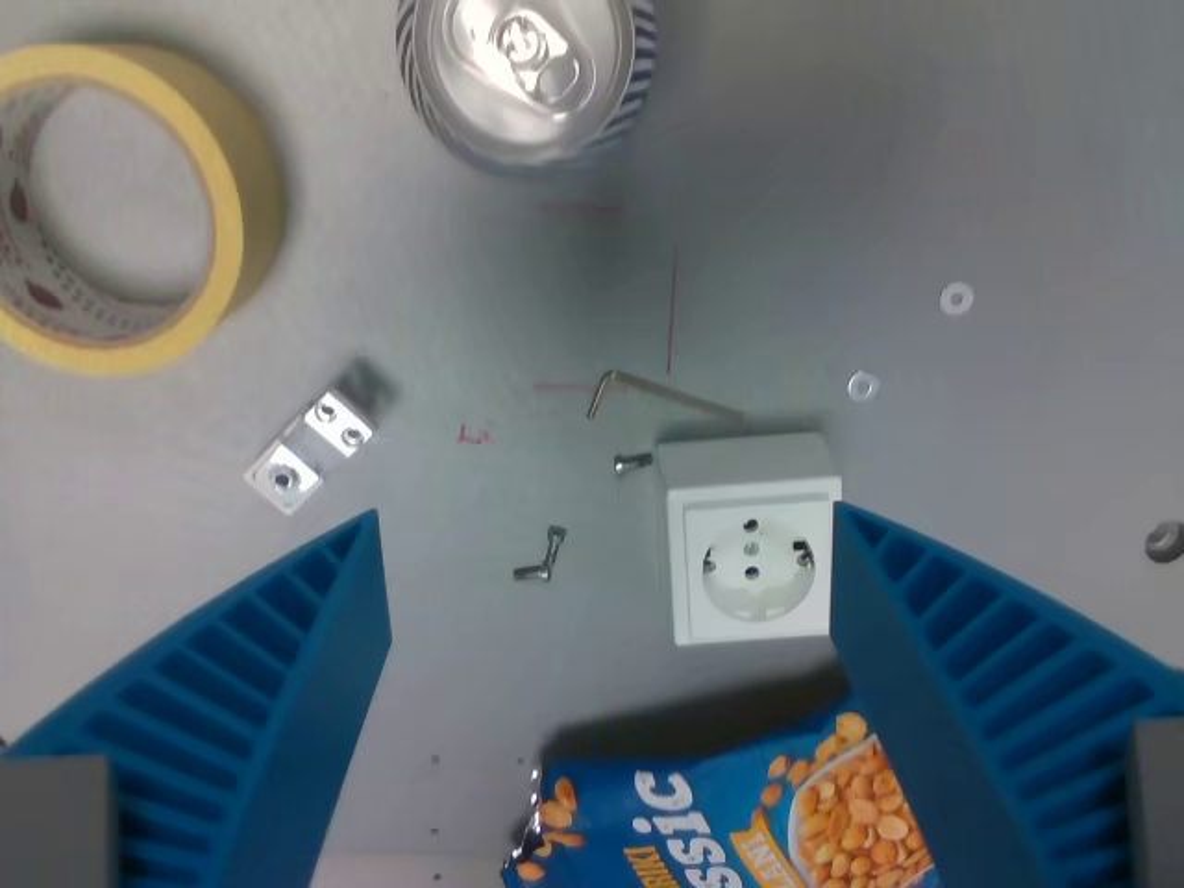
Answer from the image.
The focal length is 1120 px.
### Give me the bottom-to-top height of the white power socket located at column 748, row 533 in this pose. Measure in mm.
50 millimeters.

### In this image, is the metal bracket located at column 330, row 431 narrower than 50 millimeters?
Yes.

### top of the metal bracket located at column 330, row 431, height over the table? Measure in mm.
29 millimeters.

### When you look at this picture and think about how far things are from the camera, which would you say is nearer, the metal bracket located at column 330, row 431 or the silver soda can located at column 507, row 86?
The silver soda can.

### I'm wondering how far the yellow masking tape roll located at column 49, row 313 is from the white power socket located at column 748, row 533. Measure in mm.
249 millimeters.

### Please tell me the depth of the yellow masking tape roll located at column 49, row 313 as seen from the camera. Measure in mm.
373 millimeters.

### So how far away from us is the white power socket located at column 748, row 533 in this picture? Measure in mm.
405 millimeters.

